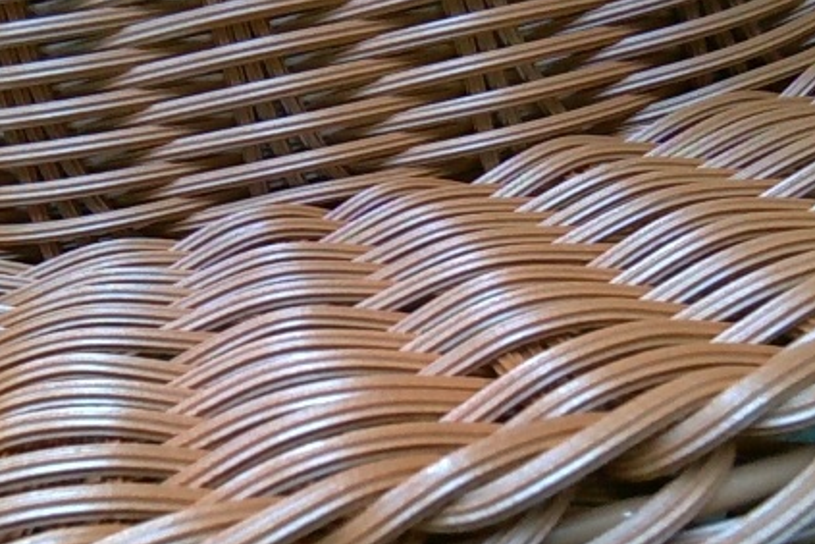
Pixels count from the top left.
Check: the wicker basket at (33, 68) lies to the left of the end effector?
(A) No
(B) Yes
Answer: B
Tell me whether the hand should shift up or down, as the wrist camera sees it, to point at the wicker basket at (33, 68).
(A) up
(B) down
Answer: A
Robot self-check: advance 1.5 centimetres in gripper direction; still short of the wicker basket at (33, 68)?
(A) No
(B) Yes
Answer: B
